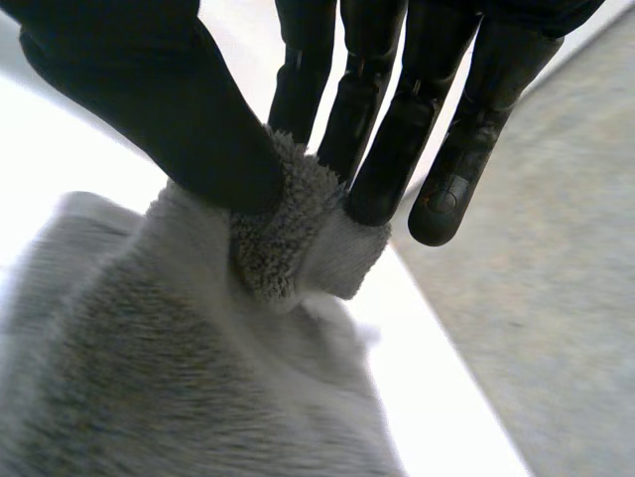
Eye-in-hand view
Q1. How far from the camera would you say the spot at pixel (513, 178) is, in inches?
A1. 27.9 inches

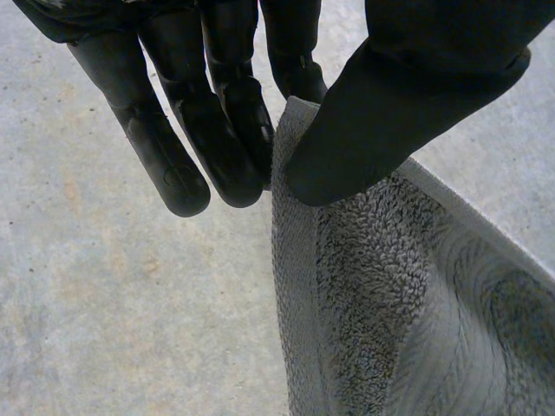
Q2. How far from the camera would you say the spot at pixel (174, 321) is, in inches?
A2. 25.3 inches

